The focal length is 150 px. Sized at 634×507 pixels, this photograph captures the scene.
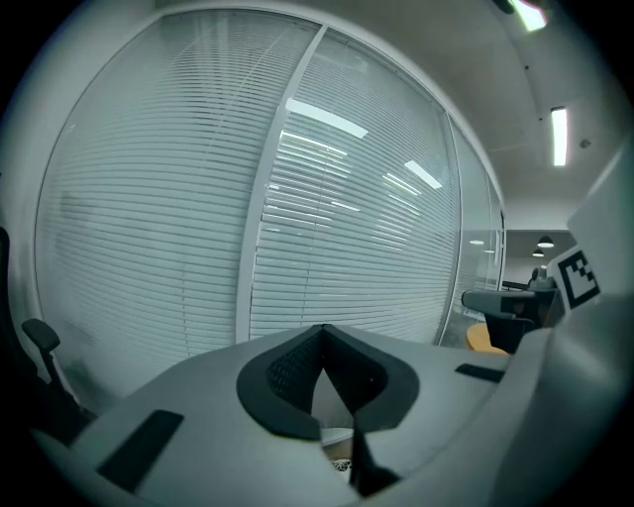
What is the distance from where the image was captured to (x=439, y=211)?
24.03 inches

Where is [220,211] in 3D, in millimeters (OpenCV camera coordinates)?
(-234, -95, 320)

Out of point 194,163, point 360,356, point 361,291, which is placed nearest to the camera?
point 360,356

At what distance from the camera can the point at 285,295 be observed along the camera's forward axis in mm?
392

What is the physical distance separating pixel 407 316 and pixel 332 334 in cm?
66.6

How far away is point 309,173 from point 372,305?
18.76 inches

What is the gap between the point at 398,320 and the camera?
21.70 inches

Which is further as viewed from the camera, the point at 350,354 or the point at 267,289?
the point at 267,289

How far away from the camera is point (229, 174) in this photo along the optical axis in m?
0.32

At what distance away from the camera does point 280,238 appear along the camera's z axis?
0.38m

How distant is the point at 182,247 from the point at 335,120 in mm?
577

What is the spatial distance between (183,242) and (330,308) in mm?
441

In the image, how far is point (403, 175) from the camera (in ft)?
1.67

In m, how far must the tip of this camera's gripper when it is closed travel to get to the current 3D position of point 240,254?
0.31

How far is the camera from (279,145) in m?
0.35

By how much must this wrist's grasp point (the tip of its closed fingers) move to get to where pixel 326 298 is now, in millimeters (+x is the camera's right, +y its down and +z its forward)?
(20, 90, 323)

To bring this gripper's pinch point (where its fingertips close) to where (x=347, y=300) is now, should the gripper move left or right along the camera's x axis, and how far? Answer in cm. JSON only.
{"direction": "right", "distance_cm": 8.8}

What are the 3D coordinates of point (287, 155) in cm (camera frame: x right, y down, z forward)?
(-7.9, -25.5, 35.9)

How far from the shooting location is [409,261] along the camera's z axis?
0.55 meters

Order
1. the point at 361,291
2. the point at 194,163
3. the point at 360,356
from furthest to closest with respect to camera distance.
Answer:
1. the point at 361,291
2. the point at 194,163
3. the point at 360,356

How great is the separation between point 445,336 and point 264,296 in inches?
39.25

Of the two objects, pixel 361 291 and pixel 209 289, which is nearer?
pixel 209 289

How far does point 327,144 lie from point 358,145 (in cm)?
11.6

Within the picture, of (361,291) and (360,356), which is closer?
(360,356)

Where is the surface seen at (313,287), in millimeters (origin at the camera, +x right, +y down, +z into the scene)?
(-10, 106, 417)

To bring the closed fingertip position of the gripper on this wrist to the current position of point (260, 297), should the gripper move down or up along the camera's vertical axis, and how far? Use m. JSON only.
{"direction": "down", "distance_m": 0.070}

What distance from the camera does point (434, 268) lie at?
61.8cm
